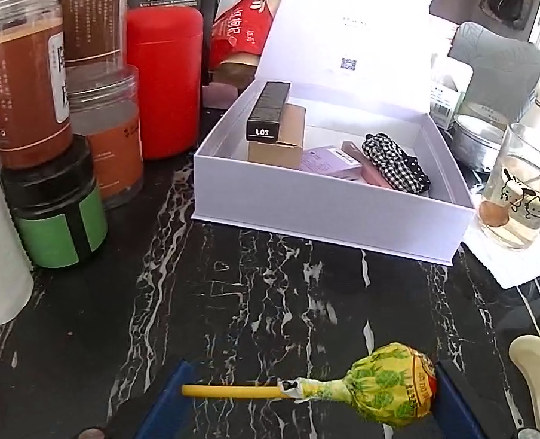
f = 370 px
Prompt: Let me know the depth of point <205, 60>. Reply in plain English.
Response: The distance between the lens and point <205, 60> is 45.3 cm.

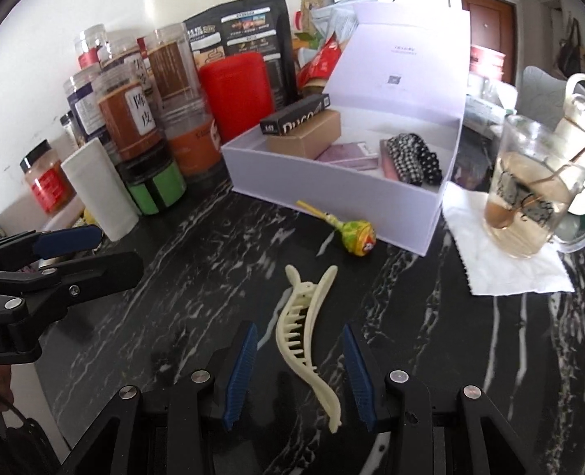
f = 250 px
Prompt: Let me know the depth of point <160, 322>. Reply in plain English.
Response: The distance between the lens and point <160, 322> is 17.9 cm.

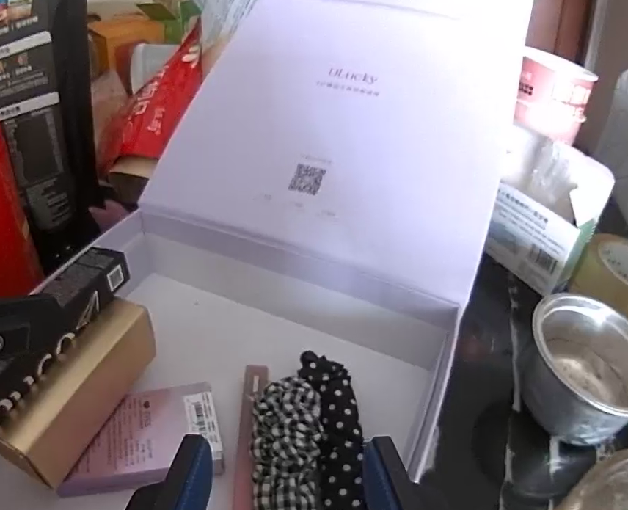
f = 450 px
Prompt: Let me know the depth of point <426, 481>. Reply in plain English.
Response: The distance between the lens and point <426, 481> is 20.8 cm.

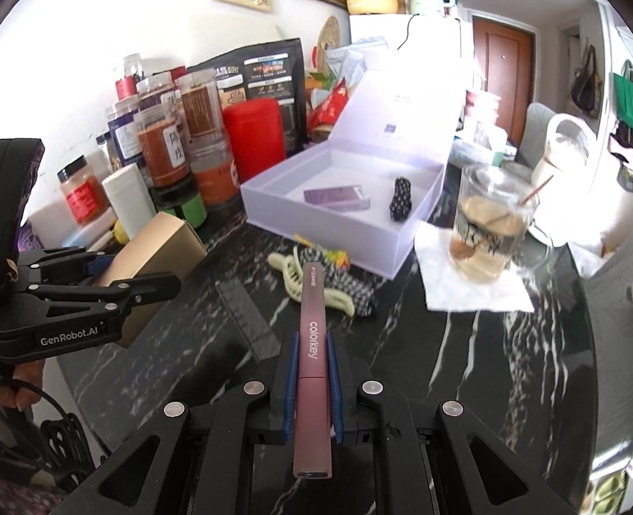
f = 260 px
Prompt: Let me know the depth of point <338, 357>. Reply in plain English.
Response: The distance between the lens and point <338, 357> is 9.0 cm.

